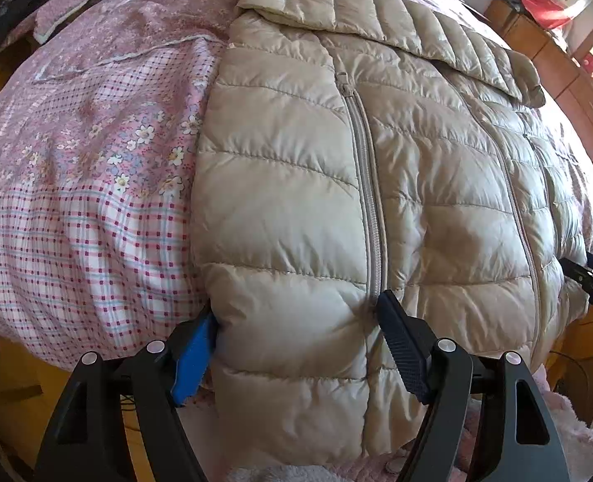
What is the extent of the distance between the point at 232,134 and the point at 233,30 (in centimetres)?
11.7

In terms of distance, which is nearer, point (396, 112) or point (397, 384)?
point (397, 384)

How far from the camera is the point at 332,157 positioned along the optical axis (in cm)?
11.4

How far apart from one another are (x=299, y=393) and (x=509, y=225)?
15.9 centimetres

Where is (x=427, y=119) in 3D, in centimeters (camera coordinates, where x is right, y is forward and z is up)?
(8.5, 13.6, 7.9)

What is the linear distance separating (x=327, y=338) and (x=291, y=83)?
5.13 inches

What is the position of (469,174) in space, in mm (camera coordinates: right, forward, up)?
(106, 126, 40)

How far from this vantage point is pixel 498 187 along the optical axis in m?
0.13

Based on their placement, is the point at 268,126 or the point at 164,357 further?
the point at 268,126

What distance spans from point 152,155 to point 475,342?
19.3cm

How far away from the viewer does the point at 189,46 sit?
15.0 cm

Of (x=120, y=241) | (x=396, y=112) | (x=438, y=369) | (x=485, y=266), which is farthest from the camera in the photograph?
(x=396, y=112)

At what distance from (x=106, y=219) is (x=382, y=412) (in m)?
0.15

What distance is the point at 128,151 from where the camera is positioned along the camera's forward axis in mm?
105

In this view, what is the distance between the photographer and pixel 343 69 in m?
0.14

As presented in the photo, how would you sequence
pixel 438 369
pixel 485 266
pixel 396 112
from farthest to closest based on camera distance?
pixel 396 112, pixel 485 266, pixel 438 369

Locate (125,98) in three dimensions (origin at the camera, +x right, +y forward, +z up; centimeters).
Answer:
(-12.4, 12.9, 10.1)

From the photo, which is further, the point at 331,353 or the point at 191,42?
the point at 191,42

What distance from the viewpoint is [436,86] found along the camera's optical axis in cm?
16.6

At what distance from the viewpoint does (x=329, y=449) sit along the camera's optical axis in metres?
0.08

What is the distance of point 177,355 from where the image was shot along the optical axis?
6.9 centimetres

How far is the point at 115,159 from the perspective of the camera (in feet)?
0.33
